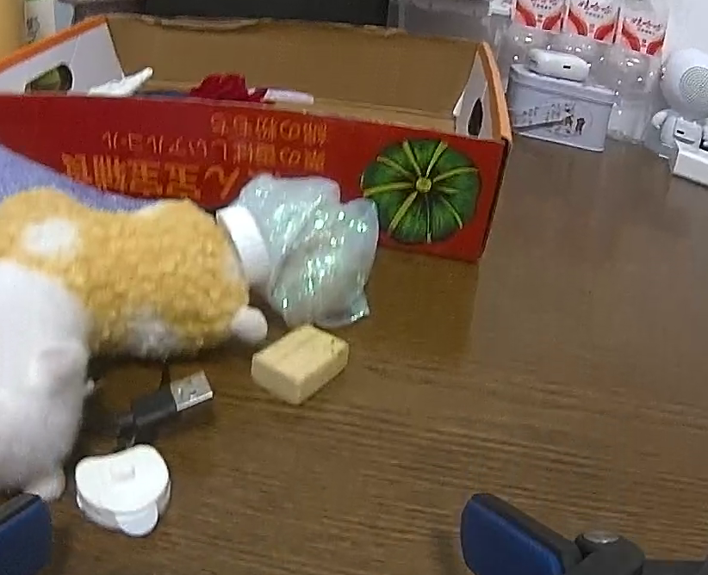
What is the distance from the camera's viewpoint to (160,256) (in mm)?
207

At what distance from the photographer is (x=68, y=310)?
0.180 metres

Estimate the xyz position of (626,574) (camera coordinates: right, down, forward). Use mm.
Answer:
(40, 39, 78)

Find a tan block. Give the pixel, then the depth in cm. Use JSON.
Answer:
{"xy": [299, 361], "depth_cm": 22.3}

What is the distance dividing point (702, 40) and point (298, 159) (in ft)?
2.017

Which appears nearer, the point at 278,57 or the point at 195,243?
the point at 195,243

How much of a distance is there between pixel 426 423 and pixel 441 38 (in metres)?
0.359

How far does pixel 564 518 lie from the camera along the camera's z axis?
0.189m

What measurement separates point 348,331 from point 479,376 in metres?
0.057

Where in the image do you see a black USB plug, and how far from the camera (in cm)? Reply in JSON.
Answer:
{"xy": [173, 399], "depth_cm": 19.2}

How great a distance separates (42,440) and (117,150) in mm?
211

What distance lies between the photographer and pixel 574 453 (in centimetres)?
21.7

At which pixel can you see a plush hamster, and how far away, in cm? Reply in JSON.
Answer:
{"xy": [71, 318], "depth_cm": 17.9}

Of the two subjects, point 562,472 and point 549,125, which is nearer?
point 562,472

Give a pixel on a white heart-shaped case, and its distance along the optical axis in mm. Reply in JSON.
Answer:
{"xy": [123, 481], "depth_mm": 166}

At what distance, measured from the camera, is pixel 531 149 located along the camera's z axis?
0.570 m

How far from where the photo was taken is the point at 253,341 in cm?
22.5

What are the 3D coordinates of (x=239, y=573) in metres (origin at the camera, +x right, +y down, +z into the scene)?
(-0.029, 0.076, 0.156)

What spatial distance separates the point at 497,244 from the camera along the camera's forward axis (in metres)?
0.366

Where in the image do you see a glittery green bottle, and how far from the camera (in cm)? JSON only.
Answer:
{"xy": [312, 258], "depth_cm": 24.1}

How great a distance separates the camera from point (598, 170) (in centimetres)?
55.0

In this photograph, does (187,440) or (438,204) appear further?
(438,204)
